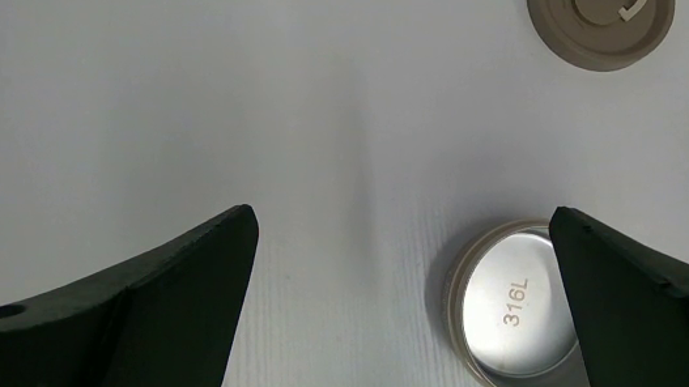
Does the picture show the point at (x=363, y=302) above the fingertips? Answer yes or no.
no
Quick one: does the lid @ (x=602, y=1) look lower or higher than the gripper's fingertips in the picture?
higher
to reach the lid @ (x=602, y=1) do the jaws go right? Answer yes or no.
yes
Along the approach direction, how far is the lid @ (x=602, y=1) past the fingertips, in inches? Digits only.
10.3
